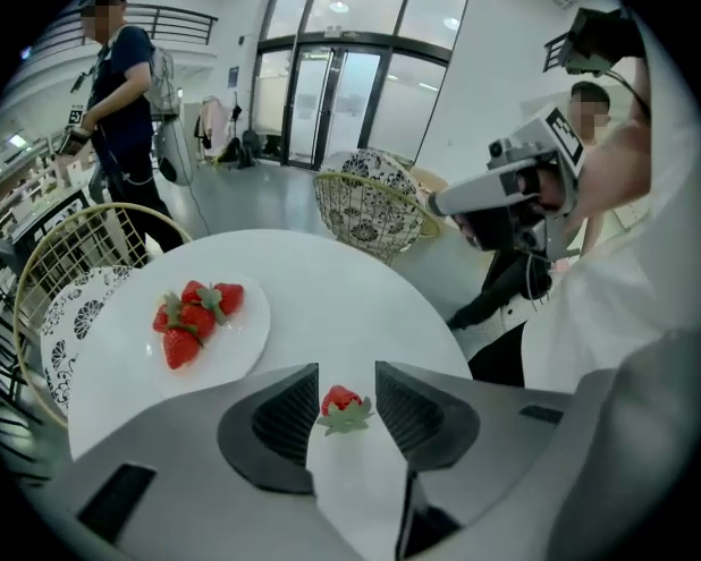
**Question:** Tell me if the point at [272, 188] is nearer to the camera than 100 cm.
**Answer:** No

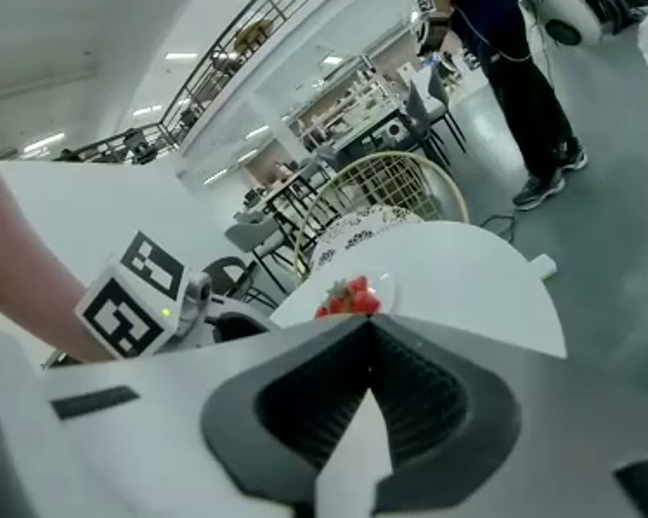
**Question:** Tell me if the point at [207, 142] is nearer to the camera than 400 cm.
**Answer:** No

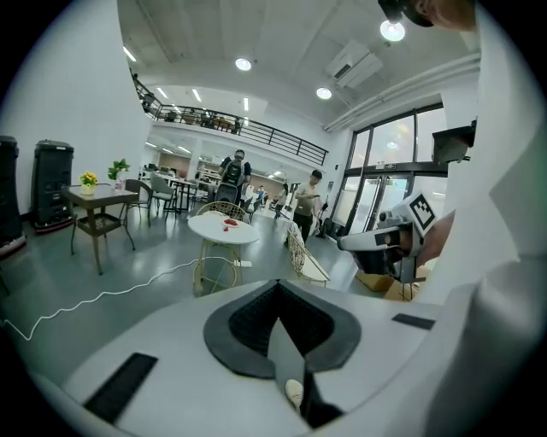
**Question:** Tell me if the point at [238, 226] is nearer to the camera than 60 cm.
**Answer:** No

